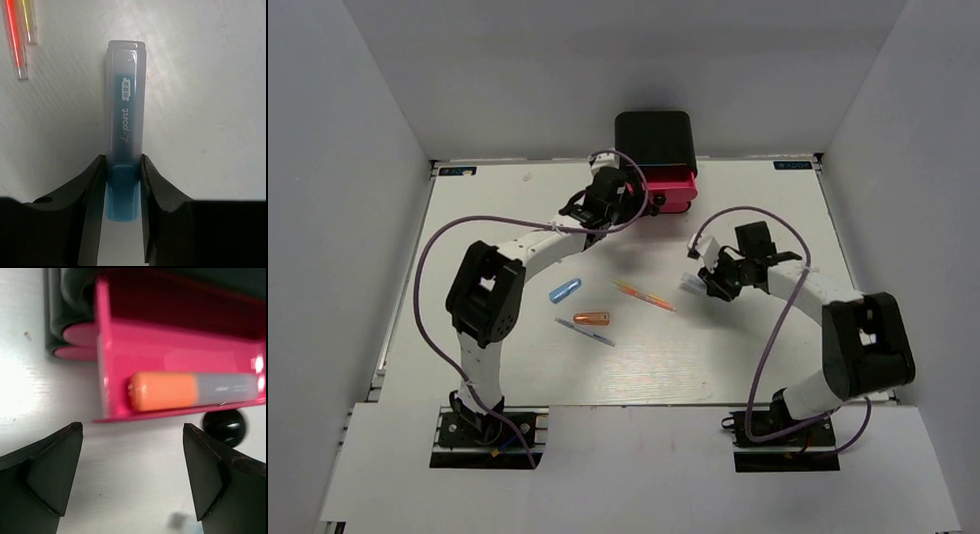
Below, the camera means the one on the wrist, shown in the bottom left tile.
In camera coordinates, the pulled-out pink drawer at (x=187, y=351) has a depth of 163 mm.
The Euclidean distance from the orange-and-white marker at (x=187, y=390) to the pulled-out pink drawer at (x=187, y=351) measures 41 mm.
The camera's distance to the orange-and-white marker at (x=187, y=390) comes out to 136 mm.
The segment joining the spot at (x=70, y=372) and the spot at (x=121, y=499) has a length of 168 mm.
